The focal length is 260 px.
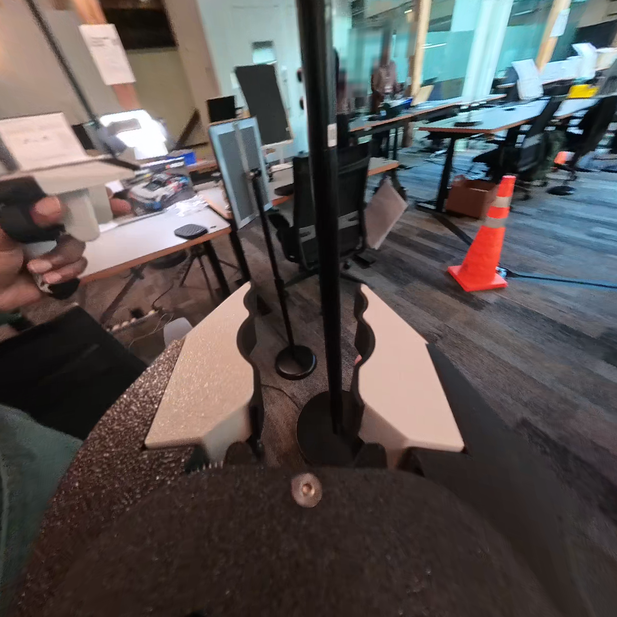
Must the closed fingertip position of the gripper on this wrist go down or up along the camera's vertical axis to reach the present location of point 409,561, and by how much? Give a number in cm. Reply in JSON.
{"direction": "down", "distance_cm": 5.5}

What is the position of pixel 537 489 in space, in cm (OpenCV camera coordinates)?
(4.8, 3.8, 5.4)

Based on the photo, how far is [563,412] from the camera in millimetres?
1157

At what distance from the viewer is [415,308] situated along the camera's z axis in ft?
5.84

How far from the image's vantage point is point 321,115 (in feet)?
1.34

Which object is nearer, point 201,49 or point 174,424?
point 174,424

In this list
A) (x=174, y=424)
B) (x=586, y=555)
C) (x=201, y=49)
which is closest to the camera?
(x=174, y=424)

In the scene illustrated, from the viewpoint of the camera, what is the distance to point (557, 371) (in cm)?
130.7

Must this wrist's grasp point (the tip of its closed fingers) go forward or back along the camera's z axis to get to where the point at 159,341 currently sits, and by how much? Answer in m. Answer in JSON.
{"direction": "forward", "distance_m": 1.659}

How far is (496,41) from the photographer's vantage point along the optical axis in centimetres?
475.7

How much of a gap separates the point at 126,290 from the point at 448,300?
2.69 metres

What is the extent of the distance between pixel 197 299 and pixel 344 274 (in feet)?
4.00

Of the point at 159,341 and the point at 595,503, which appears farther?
the point at 159,341

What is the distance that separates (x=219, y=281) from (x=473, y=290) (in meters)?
1.79

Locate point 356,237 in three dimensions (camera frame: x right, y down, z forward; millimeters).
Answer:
(313, -460, 1688)

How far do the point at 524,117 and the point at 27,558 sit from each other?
3636 mm

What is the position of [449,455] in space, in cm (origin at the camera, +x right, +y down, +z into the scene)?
(3.2, 3.4, 5.9)

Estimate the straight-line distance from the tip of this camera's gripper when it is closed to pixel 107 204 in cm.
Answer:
26.3

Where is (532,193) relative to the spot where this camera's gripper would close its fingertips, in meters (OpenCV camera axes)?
(2.603, -1.324, 2.854)

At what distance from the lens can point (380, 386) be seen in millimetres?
75

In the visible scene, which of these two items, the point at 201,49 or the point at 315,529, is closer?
the point at 315,529

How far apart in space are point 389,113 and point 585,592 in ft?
15.04

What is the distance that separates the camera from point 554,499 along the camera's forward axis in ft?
3.07

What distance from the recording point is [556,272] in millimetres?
1899

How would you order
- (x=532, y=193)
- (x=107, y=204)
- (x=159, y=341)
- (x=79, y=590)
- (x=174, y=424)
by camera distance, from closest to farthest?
(x=79, y=590) → (x=174, y=424) → (x=107, y=204) → (x=159, y=341) → (x=532, y=193)

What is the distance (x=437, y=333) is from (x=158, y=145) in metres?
2.03

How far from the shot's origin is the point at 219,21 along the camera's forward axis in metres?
4.40
